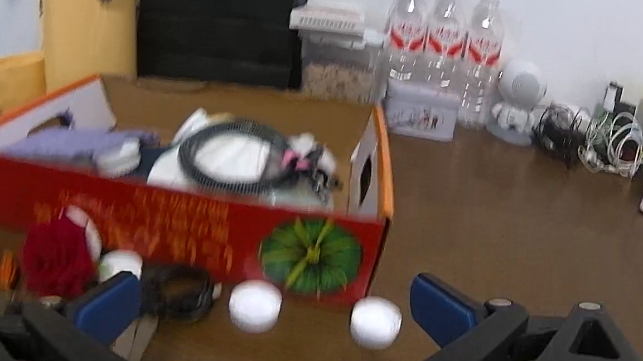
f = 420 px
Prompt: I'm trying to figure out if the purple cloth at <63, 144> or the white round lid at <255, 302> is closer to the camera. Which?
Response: white round lid

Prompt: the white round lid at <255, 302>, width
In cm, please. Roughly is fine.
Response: 3

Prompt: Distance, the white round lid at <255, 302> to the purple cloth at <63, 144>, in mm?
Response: 212

